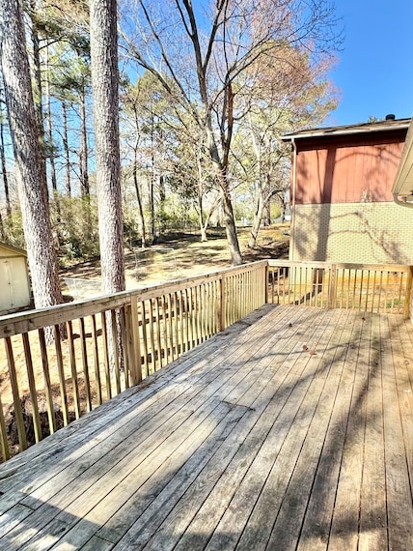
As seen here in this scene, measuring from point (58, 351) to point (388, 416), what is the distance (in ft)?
8.26

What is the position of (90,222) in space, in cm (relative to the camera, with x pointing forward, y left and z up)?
(1788, 552, 245)

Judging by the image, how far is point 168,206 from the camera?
90.7ft

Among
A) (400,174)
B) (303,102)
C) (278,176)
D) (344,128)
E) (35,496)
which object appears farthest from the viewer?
(278,176)

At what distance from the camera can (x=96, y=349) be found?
2.77 metres

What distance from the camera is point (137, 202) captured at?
79.1 feet

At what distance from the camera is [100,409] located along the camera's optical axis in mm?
2809

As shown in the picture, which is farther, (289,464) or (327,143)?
(327,143)

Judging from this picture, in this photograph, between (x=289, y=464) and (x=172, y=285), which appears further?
(x=172, y=285)

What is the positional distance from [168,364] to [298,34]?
32.6 feet

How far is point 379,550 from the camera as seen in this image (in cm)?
138

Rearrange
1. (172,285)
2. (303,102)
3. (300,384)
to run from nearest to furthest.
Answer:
(300,384)
(172,285)
(303,102)

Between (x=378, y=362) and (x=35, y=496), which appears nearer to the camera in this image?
(x=35, y=496)

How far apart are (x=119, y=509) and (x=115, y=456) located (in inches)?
18.2

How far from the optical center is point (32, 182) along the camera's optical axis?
628cm

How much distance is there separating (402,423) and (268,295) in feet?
15.6

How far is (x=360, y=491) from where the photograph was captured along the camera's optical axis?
174 centimetres

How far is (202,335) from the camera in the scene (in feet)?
14.9

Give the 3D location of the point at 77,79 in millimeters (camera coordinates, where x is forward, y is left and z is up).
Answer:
(15562, 5103, 7868)

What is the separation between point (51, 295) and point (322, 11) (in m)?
9.43

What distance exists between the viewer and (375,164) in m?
9.33

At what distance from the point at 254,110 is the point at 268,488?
13.7m

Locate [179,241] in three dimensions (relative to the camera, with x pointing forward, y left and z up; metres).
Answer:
(23.44, 1.59, 2.15)
